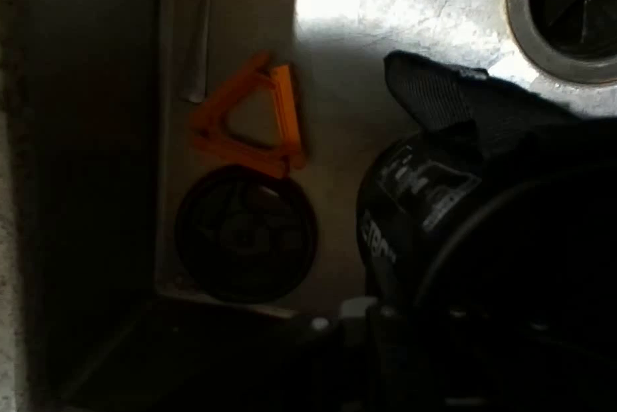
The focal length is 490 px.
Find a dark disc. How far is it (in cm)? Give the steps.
Position in the image: (245, 238)
Opposite edges: (175, 219), (316, 253)
Size in the image = √((316 − 175)² + (253 − 219)²) = 145 px
Physical size ≈ 10.8 cm
Depth = focal length × physical size / size in the image = 490 × 10.8 / 145 = 36.5 cm
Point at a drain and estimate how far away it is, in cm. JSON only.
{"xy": [590, 62], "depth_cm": 30.8}
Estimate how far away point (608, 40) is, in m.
0.304
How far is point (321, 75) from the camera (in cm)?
32.9
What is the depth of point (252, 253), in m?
0.369
